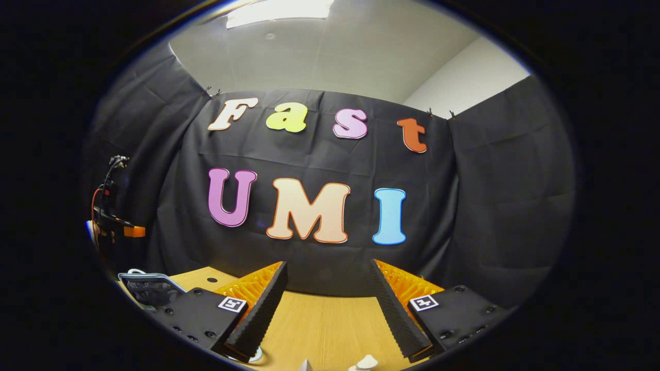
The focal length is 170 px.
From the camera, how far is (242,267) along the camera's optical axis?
64.8 cm

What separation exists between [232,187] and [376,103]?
3.477 feet

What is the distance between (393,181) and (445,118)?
1106 millimetres

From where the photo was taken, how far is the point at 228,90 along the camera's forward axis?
1.95 meters

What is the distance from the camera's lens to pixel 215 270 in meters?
0.65

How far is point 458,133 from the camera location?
86.6 cm

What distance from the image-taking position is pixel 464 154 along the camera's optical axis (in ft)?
2.64

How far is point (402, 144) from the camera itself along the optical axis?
2.866ft

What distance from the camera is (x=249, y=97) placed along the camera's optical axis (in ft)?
2.87

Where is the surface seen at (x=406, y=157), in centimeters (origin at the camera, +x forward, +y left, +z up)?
(85.5, -43.8, 21.3)

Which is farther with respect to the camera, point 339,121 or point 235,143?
point 339,121

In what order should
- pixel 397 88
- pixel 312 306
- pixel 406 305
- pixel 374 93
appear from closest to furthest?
pixel 406 305 → pixel 312 306 → pixel 397 88 → pixel 374 93

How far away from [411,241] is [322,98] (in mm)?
1104

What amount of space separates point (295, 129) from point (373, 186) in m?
0.54

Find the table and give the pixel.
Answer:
(319, 330)

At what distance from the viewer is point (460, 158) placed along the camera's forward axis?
84.3 cm

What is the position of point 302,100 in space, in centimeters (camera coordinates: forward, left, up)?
(89.4, 17.6, 65.3)

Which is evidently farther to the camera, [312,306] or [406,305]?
[312,306]
